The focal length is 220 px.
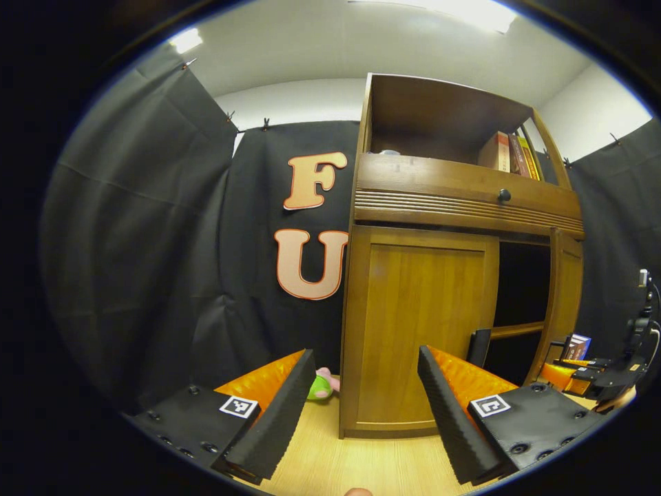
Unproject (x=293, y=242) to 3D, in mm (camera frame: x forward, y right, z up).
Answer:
(892, -151, 24)

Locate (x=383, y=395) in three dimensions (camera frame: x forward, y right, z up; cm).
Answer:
(32.4, 8.8, -31.9)

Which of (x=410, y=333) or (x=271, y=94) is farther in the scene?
(x=271, y=94)

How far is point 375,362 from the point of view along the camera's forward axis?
0.326 m

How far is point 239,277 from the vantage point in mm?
930

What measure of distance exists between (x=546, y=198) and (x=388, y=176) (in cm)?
32.6

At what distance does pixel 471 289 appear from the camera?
305 mm

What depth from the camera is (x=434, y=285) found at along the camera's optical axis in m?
0.315

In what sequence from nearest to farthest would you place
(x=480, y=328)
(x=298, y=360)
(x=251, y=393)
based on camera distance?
(x=251, y=393), (x=298, y=360), (x=480, y=328)

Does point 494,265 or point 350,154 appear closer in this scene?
point 494,265

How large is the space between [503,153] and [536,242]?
304 millimetres

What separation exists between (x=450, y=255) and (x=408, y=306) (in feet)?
0.374

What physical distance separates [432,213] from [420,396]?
0.394 m

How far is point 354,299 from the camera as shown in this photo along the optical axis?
0.333 meters

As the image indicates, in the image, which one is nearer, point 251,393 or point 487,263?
point 251,393

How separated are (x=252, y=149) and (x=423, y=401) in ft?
4.183

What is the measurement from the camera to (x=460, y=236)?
0.308m

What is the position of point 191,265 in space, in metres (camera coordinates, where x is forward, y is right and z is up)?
(0.818, -0.610, -0.080)

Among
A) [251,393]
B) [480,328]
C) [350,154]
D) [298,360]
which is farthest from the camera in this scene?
[350,154]

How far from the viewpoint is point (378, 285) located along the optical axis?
0.328 meters

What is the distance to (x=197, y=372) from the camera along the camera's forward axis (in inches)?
27.93

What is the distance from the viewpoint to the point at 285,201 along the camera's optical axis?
93.6cm

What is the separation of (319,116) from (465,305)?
126.1 centimetres
